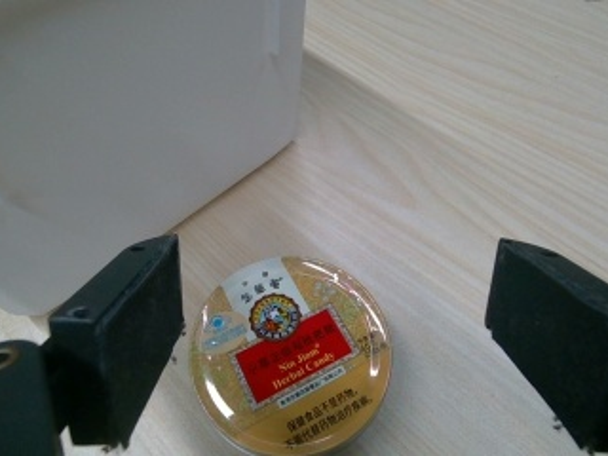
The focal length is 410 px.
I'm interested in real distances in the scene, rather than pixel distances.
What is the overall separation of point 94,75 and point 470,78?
0.741 feet

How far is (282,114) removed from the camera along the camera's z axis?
196 millimetres

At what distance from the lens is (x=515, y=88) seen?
257 millimetres

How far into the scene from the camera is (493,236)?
197mm

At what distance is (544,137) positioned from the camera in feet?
0.77

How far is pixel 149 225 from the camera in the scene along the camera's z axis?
0.17 meters

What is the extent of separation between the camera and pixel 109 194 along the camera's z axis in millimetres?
146

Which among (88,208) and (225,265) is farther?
(225,265)

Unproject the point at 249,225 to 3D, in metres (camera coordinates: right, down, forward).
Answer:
(-0.026, -0.001, 0.197)

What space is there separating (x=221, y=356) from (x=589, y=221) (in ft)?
0.61

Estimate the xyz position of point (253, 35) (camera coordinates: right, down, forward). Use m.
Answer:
(-0.019, -0.071, 0.151)

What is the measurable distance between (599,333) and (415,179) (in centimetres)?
15.4

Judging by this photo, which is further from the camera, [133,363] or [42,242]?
[42,242]

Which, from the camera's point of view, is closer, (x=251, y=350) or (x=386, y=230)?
(x=251, y=350)

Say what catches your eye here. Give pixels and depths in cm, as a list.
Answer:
- candy tin (291, 358): 13.9 cm
- white bin (82, 143): 12.5 cm

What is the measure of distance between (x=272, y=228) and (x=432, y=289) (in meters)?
0.08

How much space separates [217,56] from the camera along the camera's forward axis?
0.14 metres

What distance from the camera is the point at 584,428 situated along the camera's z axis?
0.07 meters
